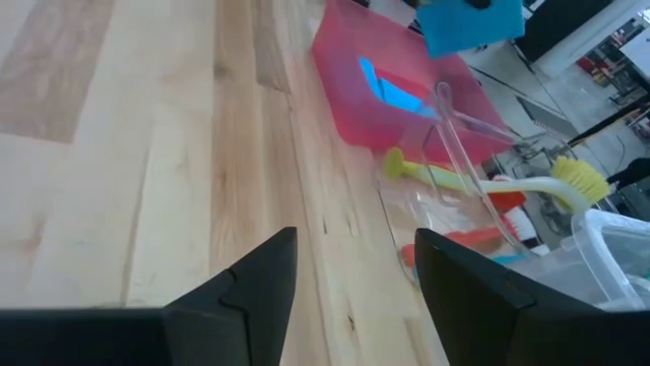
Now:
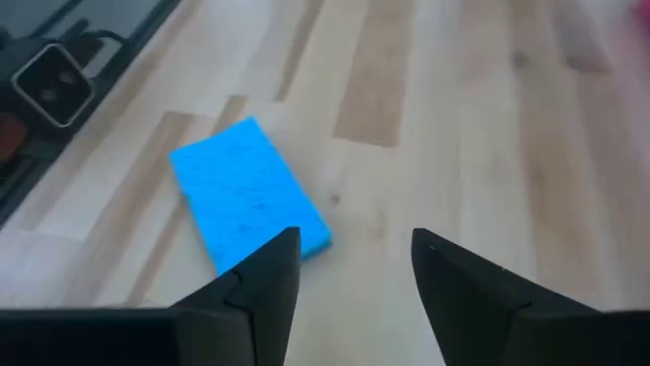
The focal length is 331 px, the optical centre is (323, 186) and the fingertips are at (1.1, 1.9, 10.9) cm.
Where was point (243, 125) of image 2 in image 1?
out of view
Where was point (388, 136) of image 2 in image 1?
[61, 130]
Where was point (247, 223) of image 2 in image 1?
out of view
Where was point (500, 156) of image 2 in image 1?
[188, 156]
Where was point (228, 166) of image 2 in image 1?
out of view
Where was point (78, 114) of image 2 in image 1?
out of view
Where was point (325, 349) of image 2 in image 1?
out of view
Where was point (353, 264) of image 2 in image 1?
out of view
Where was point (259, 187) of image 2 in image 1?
out of view
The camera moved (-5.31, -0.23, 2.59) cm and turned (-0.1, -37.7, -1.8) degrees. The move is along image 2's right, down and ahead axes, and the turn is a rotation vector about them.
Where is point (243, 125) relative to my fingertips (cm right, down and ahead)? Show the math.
In image 1: out of view, so can't triangulate
Depth by eye ≈ 24.0 cm
Right of the camera = (x - centre x) * depth / focal length = (243 - 323) * 24.0 / 331 = -5.8 cm
Down from the camera = (y - centre y) * depth / focal length = (125 - 186) * 24.0 / 331 = -4.4 cm
Offset = (right, down, depth) - fingertips = (-5.8, -4.4, 24.0) - (1.1, 1.9, 10.9) = (-6.9, -6.3, 13.1) cm
Would the fingertips close on that exact spot? no
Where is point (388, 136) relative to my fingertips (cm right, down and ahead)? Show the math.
In image 1: (61, 130)
Lens distortion: small
Without the rotation = (61, 130) rotated by (0.1, 37.7, 1.8) degrees = (320, 138)
Disparity in x = 320 - 388 = -68 px
Pixels from centre = 320 - 323 = -3 px
Depth = (focal length * move right - pixels from centre * move ahead) / disparity = (331 * (-5.31) - (-3) * 2.59) / (-68) = (-1757.61 - (-7.77)) / (-68) = -1749.84 / (-68) = 25.7 cm
Right of the camera = (x - centre x) * depth / focal length = (388 - 323) * 25.7 / 331 = 5.0 cm
Down from the camera = (y - centre y) * depth / focal length = (136 - 186) * 25.7 / 331 = -3.9 cm
Offset = (right, down, depth) - fingertips = (5.0, -3.9, 25.7) - (1.1, 1.9, 10.9) = (3.9, -5.8, 14.8) cm
Would the fingertips close on that exact spot? no
